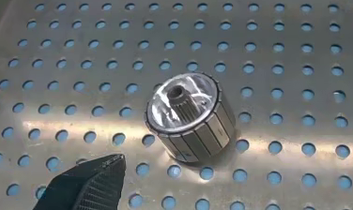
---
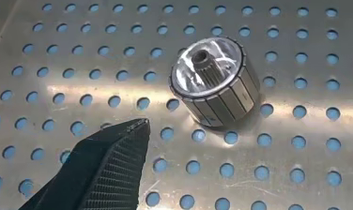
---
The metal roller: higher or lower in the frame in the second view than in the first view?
higher
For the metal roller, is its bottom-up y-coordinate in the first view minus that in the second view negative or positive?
negative
